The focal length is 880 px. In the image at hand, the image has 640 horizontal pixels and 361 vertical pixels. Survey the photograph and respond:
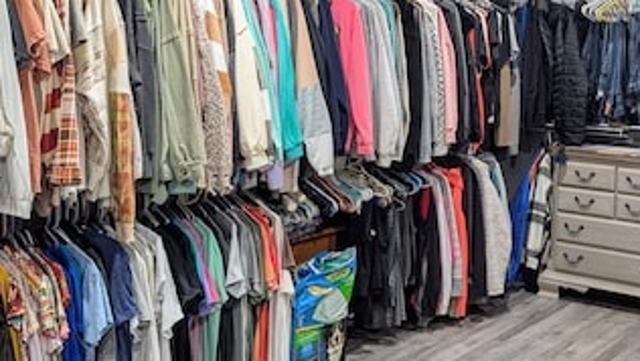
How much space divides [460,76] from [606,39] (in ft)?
3.74

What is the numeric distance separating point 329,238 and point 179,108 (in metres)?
1.34

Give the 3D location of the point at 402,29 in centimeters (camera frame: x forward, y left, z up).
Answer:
(400, -38, 69)

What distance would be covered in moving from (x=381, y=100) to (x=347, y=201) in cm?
48

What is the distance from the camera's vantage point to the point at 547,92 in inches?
194

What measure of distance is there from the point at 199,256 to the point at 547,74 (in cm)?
256

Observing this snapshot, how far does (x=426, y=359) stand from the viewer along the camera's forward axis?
4.10m

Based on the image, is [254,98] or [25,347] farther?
[254,98]

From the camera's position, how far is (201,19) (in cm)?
311

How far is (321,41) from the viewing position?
3611 mm

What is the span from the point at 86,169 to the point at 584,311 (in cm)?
303

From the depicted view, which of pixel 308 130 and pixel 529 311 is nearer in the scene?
pixel 308 130

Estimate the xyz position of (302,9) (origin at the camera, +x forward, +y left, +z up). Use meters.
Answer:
(3.54, 0.07, 0.69)

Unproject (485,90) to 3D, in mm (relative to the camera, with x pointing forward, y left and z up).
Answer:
(4574, -872, 476)

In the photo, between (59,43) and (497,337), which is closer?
(59,43)

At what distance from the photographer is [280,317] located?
3601 mm

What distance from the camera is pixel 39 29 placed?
2.64 metres

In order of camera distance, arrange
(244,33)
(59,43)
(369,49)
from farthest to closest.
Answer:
(369,49) → (244,33) → (59,43)

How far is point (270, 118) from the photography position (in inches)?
131

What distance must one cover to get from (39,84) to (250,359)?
142 centimetres

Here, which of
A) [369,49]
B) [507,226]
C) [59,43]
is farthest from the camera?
[507,226]

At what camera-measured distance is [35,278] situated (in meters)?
2.81

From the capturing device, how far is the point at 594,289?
4.97 m
